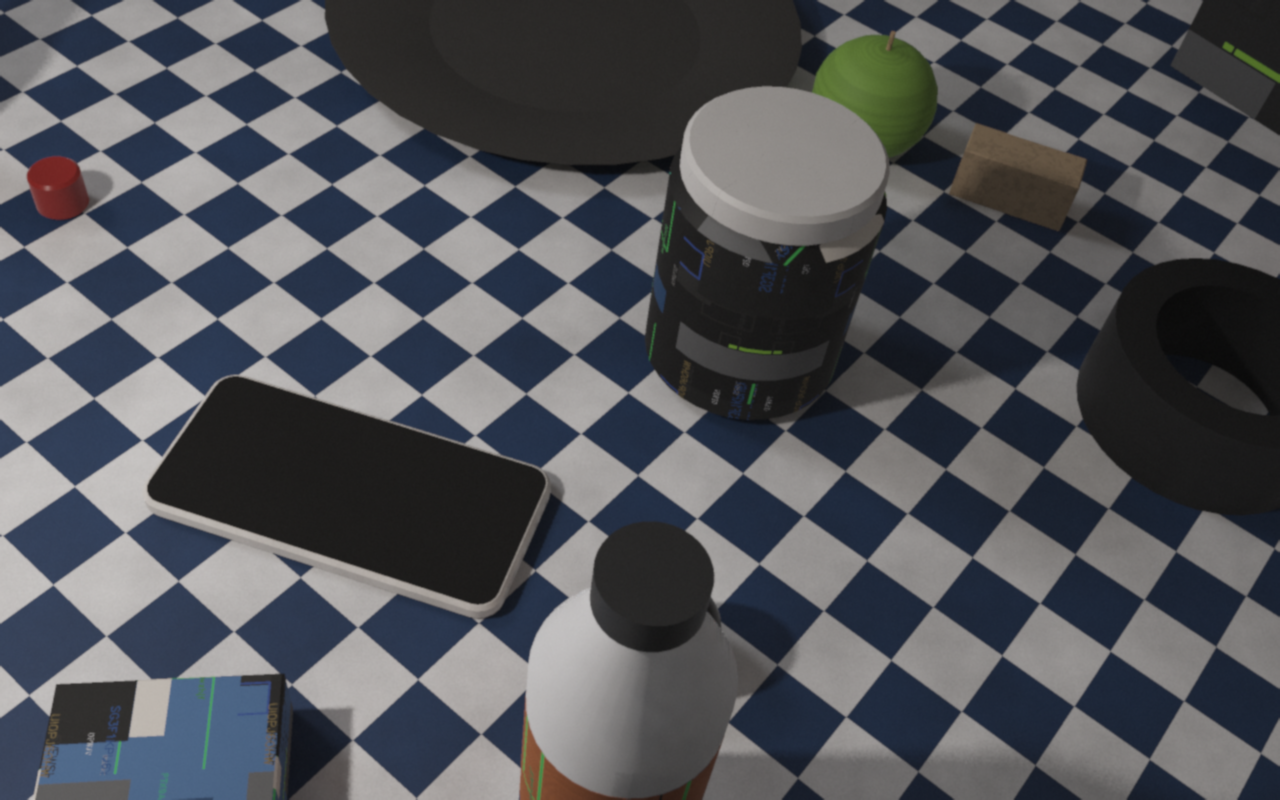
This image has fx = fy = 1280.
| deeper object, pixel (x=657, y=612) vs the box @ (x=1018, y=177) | The box @ (x=1018, y=177). |
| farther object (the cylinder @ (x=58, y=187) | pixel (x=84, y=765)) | The cylinder @ (x=58, y=187). |
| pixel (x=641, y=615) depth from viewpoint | 31 cm. |
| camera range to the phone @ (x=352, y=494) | 52 cm. |
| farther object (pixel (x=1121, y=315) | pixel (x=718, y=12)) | Pixel (x=718, y=12). |
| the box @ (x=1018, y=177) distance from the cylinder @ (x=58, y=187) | 47 cm. |
